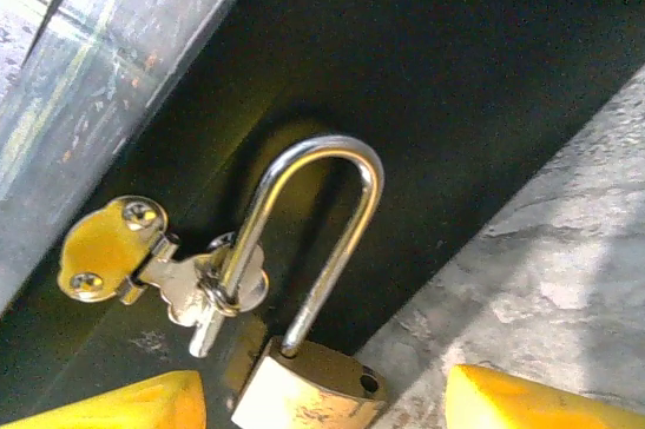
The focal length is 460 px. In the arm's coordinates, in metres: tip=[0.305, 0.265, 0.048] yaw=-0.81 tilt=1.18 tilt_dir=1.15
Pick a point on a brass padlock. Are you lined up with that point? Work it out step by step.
Brass padlock: pixel (301, 406)
Where the gripper would land, going straight down: (413, 411)
Offset right in the picture: about -0.015 m
Offset up in the picture: about 0.000 m
Picture right, in the arm's axes = (cos(yaw), sin(yaw)) = (cos(-0.81), sin(-0.81)) = (0.689, -0.724)
Picture up, in the arm's axes = (-sin(yaw), cos(yaw)) = (0.724, 0.689)
Move = offset right * picture right + offset up * picture up = -0.015 * (0.689, -0.724) + 0.000 * (0.724, 0.689) = (-0.010, 0.011) m
Target = tip + move = (0.305, 0.265) + (-0.010, 0.011) = (0.295, 0.276) m
Distance to move = sqrt((-0.010)^2 + 0.011^2) = 0.015 m
Lined up (within 0.02 m)? 0.015 < 0.02, so yes
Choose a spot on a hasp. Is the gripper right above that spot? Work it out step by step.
Hasp: pixel (107, 245)
Where the gripper would land, going straight down: (413, 411)
Offset right in the picture: about -0.012 m
Offset up in the picture: about 0.020 m
Picture right, in the arm's axes = (cos(yaw), sin(yaw)) = (cos(-0.81), sin(-0.81)) = (0.689, -0.724)
Picture up, in the arm's axes = (-sin(yaw), cos(yaw)) = (0.724, 0.689)
Move = offset right * picture right + offset up * picture up = -0.012 * (0.689, -0.724) + 0.020 * (0.724, 0.689) = (0.006, 0.022) m
Target = tip + move = (0.305, 0.265) + (0.006, 0.022) = (0.311, 0.287) m
Distance to move = sqrt(0.006^2 + 0.022^2) = 0.023 m
Lined up (within 0.02 m)? 0.023 >= 0.02, so no
